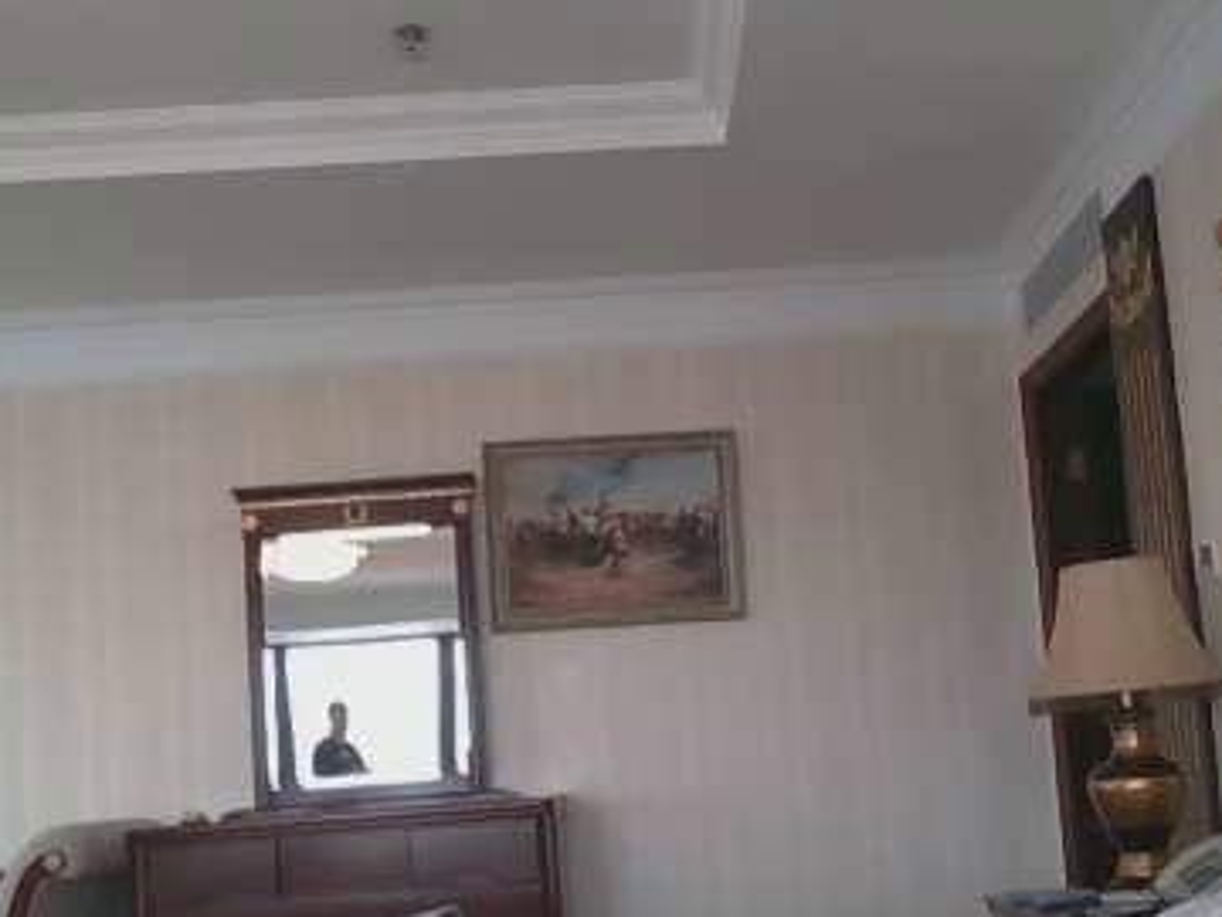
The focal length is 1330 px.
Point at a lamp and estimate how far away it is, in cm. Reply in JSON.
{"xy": [1118, 646], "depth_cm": 284.7}
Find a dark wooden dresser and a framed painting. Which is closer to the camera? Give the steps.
Dark wooden dresser: pixel (235, 894), depth ≈ 361.2 cm
Framed painting: pixel (612, 534), depth ≈ 424.8 cm
Comparison: 361.2 < 424.8
Answer: dark wooden dresser
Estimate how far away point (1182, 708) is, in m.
3.15
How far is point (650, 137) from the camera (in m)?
3.35
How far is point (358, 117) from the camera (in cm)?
329.0
